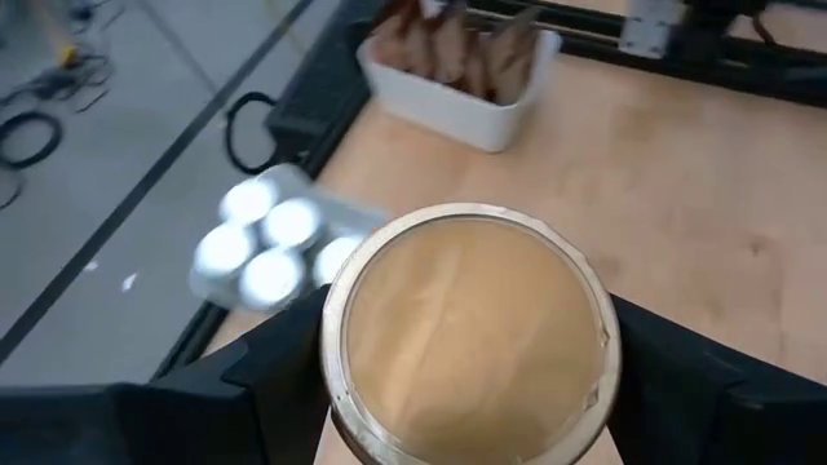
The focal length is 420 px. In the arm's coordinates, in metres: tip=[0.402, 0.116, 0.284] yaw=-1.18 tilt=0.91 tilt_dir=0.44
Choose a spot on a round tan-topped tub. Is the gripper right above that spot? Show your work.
Round tan-topped tub: at (467, 337)
Where the gripper would land: (455, 309)
Error right in the image ≈ 0.001 m
Error up in the image ≈ -0.013 m
Image right, in the arm's axes = (cos(yaw), sin(yaw)) = (cos(-1.18), sin(-1.18)) = (0.381, -0.925)
Image up, in the arm's axes = (-sin(yaw), cos(yaw)) = (0.925, 0.381)
Move = error right * image right + error up * image up = 0.001 * (0.381, -0.925) + (-0.013) * (0.925, 0.381) = (-0.012, -0.006) m
Target = tip + move = (0.402, 0.116) + (-0.012, -0.006) = (0.390, 0.110) m
Distance to move = sqrt((-0.012)^2 + (-0.006)^2) = 0.013 m
Lined up (within 0.02 m)? 0.013 < 0.02, so yes
